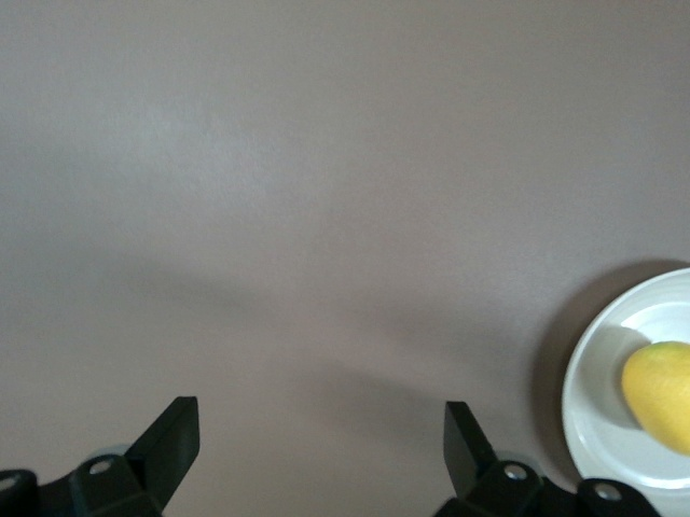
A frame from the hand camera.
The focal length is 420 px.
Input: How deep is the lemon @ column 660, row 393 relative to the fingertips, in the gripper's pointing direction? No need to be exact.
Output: 10 centimeters in the pointing direction.
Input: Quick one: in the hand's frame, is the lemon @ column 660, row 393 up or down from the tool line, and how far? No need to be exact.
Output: Shift 3 centimeters down.
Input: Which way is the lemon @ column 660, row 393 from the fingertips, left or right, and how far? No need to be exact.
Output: Approximately 21 centimeters right.
